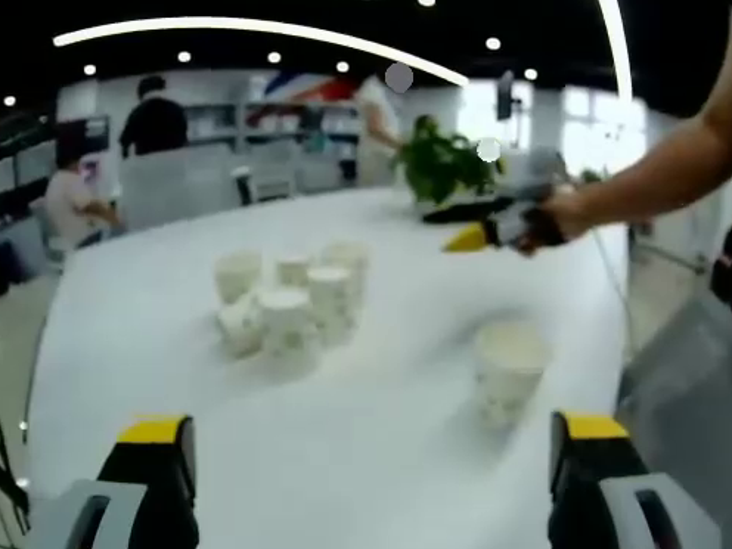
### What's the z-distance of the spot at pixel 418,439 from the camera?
roughly 0.243 meters

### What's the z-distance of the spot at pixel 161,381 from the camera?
roughly 0.281 meters

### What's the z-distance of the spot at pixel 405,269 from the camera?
roughly 0.591 meters

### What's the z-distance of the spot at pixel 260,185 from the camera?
roughly 2.846 meters

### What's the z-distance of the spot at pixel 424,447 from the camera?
roughly 0.235 meters

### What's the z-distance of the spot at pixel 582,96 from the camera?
roughly 3.748 meters

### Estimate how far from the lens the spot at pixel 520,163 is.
roughly 0.335 meters

